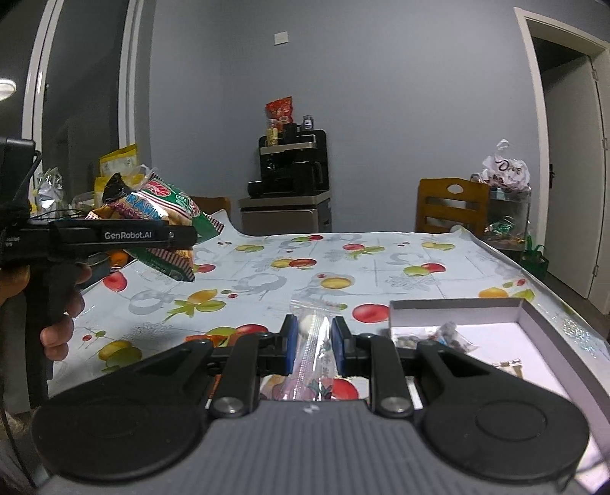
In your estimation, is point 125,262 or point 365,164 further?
point 365,164

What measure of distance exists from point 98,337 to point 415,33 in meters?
1.973

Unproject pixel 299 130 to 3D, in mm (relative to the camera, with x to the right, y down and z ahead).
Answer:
(-63, -698, 1502)

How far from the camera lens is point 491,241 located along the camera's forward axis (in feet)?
4.179

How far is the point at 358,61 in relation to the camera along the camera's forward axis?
1.394m

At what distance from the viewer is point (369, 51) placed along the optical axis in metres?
1.355

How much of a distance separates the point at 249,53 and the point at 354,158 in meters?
1.056

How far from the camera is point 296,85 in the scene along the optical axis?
153.6cm

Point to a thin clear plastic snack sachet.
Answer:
(314, 354)

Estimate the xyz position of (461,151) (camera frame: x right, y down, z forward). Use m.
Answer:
(0.863, -0.581, 1.377)

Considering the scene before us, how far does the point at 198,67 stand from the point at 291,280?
1644 millimetres

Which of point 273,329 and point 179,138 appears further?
point 179,138

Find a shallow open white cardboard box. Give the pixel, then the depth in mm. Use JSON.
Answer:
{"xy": [458, 308], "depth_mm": 325}

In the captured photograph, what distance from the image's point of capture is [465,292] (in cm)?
42.5

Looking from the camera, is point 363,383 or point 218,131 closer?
point 363,383

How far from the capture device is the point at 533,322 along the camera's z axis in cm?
26.6

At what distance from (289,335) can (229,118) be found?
1.935 metres

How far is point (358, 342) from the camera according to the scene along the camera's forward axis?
96 mm

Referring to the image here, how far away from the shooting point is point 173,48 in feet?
3.839
